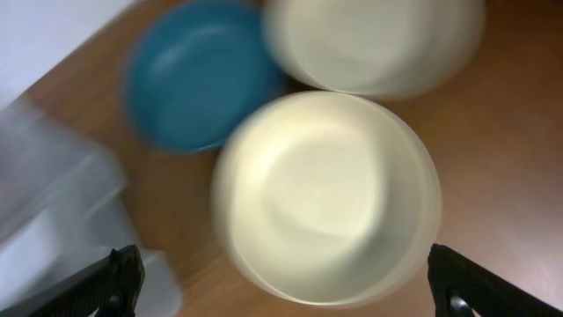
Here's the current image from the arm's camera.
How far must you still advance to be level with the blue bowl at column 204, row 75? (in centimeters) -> Close to 32.6 cm.
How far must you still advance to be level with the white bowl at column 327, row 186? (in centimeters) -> Close to 20.4 cm.
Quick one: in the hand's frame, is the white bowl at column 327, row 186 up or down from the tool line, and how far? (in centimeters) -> The gripper's vertical error to the white bowl at column 327, row 186, expressed in its own frame, is 9.0 cm down.
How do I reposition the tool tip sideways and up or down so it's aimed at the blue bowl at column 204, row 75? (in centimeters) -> Move the gripper 10.3 cm left and 1.2 cm up.
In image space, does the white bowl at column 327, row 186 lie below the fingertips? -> No.
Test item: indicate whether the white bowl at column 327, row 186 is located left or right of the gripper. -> It's right for the white bowl at column 327, row 186.
